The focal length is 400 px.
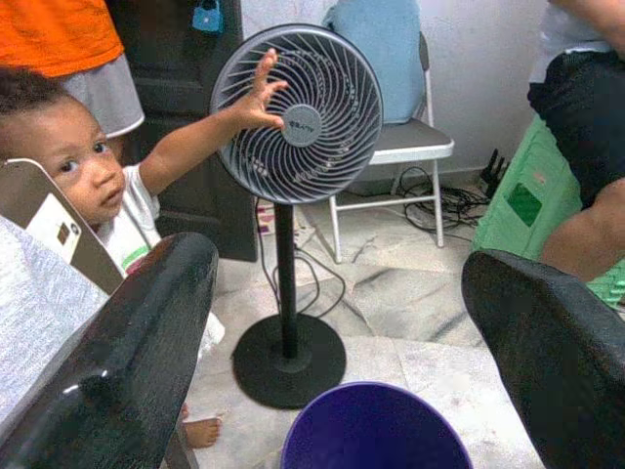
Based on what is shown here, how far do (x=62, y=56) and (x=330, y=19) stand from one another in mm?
793

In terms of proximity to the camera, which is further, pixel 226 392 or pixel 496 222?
pixel 496 222

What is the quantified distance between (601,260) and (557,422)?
0.900 metres

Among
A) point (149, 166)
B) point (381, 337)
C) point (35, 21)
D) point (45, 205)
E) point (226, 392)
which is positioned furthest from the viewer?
point (381, 337)

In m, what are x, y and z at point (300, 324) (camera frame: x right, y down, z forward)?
(-0.042, 0.246, 1.104)

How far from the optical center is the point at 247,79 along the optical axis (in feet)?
1.760

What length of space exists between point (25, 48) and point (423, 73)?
1.121m

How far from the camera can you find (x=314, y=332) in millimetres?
1084

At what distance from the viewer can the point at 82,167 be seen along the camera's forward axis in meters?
0.431

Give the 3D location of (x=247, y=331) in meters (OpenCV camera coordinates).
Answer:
(-0.183, 0.258, 1.073)

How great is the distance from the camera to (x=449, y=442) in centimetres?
59.3

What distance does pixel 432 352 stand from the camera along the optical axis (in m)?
1.083

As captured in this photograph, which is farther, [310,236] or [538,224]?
[310,236]

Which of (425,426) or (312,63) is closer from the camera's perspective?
(312,63)

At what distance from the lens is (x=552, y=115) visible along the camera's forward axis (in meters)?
0.915

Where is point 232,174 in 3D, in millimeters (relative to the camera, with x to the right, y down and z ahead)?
(-122, -91, 588)

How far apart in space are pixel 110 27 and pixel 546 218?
3.795ft

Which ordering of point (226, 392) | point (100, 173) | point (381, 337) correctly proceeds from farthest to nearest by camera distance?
point (381, 337) > point (226, 392) > point (100, 173)

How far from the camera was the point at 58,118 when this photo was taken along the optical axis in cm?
40.7

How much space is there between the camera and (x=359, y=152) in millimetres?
611

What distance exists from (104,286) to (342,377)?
696 mm

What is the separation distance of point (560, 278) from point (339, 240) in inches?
49.75

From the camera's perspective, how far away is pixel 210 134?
1.692 feet
